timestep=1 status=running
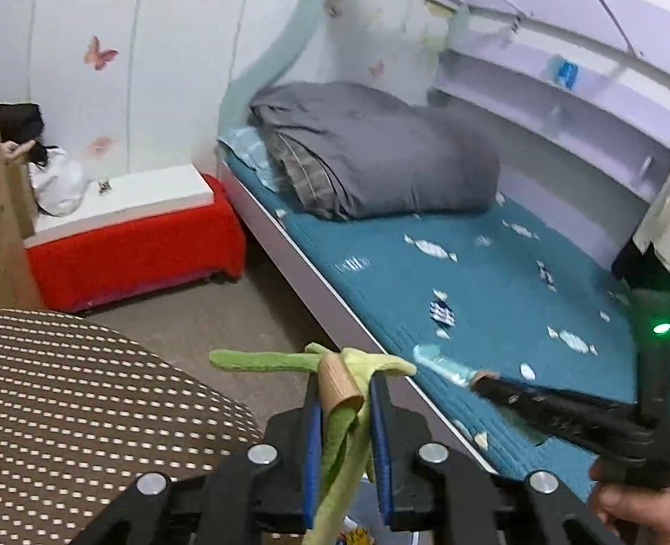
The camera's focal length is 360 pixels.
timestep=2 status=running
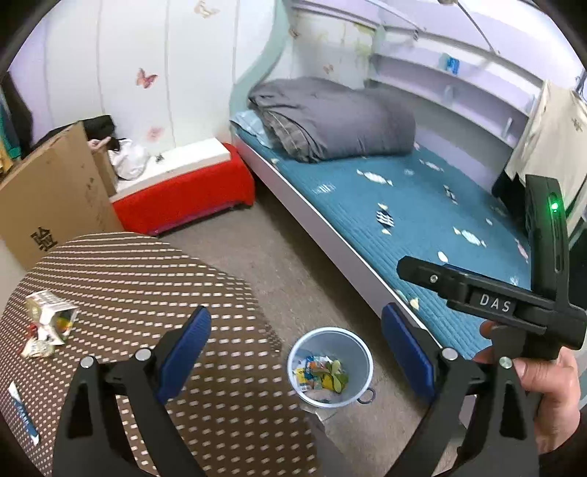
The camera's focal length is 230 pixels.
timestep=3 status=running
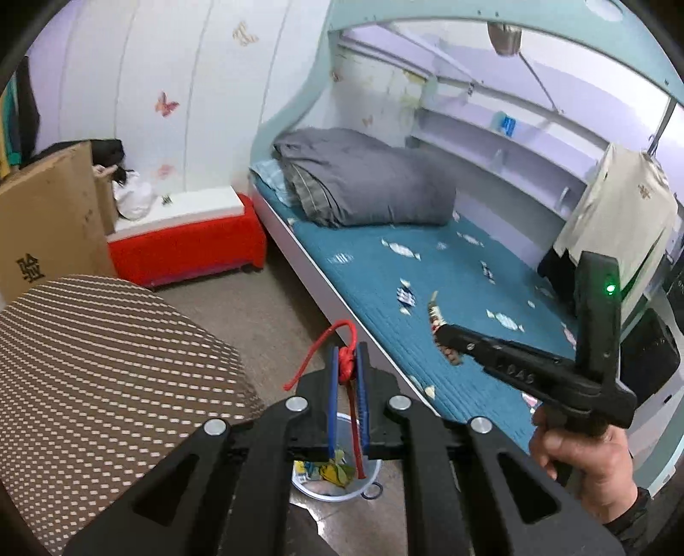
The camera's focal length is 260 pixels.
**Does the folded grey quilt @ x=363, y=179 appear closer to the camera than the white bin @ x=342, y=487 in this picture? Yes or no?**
No

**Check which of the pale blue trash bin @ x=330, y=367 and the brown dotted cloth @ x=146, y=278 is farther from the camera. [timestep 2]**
pale blue trash bin

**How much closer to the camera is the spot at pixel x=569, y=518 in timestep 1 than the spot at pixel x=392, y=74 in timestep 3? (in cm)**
123.9

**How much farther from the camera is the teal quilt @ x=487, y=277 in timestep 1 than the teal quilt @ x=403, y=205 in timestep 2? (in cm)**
17.6

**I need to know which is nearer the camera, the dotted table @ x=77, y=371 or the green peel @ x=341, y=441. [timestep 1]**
green peel

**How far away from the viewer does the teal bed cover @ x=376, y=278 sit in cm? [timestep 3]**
86.1

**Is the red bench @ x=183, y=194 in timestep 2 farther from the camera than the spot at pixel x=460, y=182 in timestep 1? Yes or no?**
No

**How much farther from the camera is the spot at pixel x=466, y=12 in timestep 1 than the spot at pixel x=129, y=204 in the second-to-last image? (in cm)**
60.3

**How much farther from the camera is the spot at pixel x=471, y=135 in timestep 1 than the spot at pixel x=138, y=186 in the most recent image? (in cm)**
38.5

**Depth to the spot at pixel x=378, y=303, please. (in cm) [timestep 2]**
64.4

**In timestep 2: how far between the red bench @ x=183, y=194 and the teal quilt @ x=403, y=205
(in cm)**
104.5

